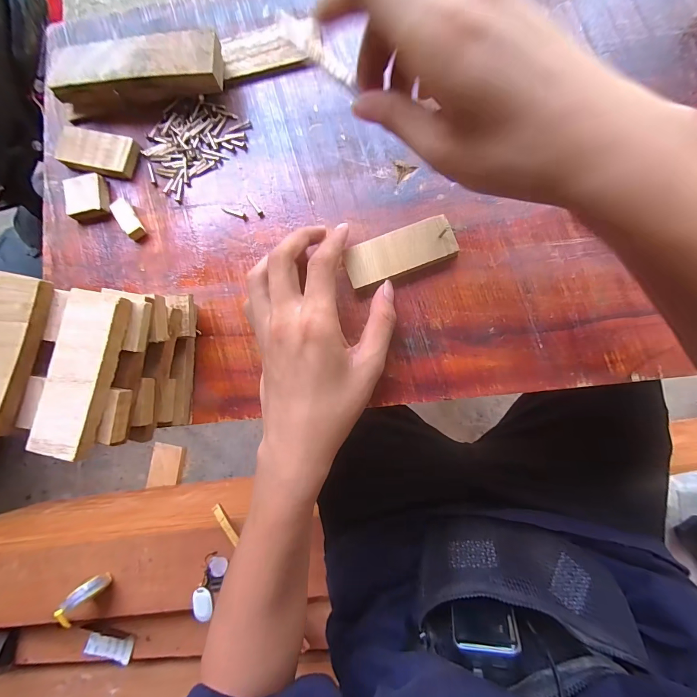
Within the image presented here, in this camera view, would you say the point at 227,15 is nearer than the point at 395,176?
No

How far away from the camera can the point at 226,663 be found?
0.250 metres

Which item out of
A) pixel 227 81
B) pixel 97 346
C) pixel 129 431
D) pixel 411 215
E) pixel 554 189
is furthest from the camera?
pixel 227 81

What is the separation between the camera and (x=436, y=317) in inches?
10.39

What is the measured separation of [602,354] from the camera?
0.822 ft

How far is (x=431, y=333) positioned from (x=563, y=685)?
29.5cm

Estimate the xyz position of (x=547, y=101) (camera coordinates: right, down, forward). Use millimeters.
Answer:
(81, -101, 139)

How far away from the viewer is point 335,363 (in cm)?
21.7

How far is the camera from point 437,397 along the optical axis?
258mm

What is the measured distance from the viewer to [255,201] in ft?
0.947

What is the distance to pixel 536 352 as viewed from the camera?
254 mm

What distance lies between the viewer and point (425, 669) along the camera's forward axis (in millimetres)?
268

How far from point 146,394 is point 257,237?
14.8 centimetres

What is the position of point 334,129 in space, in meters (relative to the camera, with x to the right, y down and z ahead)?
(-0.012, -0.187, 0.291)

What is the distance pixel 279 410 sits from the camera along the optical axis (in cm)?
22.6

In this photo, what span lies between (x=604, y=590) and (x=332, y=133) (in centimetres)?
49.9

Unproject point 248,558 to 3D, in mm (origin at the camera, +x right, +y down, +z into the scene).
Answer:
(-73, 152, 247)

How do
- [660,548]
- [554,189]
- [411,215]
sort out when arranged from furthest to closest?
1. [660,548]
2. [411,215]
3. [554,189]

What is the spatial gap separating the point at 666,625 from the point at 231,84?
646 millimetres

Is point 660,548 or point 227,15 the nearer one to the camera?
point 227,15

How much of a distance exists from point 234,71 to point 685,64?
14.63 inches

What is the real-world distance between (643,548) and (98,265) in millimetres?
601

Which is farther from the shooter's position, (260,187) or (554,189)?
(260,187)
